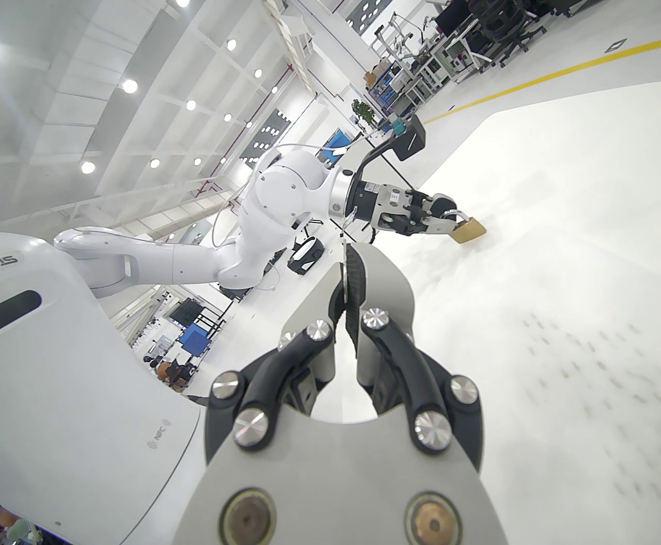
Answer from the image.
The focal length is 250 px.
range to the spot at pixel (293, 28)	4.00 m
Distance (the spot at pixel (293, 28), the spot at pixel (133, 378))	5.43 m
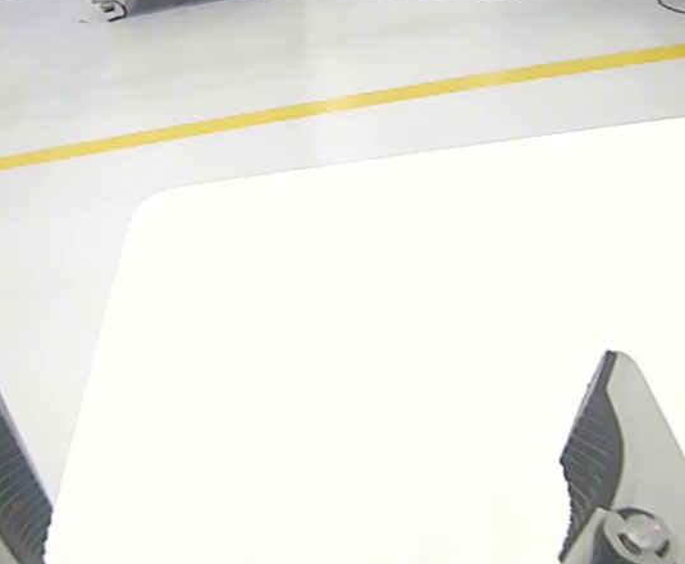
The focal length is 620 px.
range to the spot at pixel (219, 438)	0.30 m
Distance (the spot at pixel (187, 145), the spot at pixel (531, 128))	1.03 m
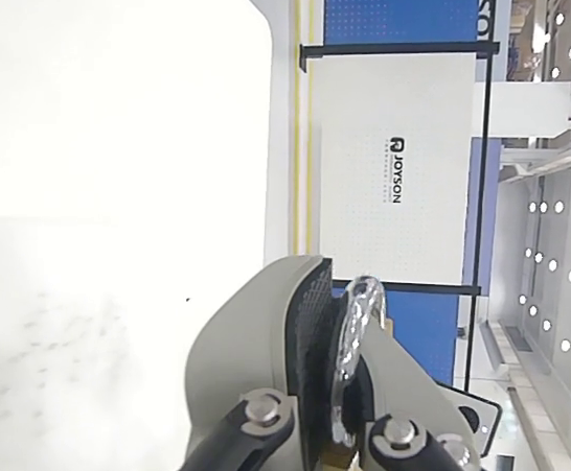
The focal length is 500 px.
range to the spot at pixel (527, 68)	7.48 m
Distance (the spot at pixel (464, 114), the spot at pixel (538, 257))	5.53 m
